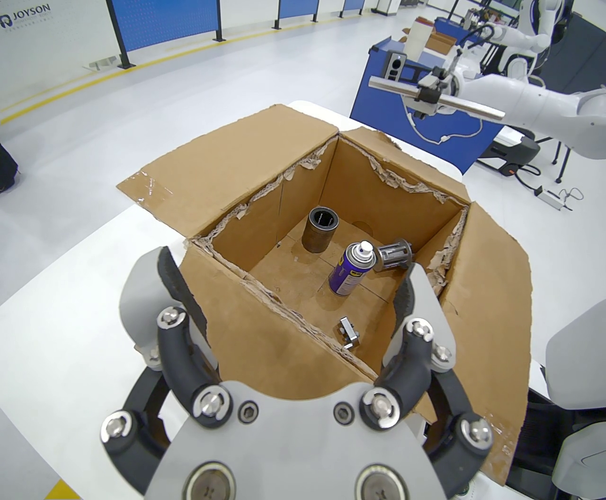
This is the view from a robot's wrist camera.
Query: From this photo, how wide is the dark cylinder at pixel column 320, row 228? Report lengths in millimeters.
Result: 48 millimeters
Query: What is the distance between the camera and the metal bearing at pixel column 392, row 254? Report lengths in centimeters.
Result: 38.8 centimeters
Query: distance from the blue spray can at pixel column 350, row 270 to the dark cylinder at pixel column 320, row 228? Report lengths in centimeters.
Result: 8.5 centimeters
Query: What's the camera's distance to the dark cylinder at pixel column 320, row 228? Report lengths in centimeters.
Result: 35.8 centimeters
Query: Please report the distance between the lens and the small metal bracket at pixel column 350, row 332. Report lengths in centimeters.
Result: 32.4 centimeters
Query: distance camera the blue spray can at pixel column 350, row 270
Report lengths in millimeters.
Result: 316 millimeters
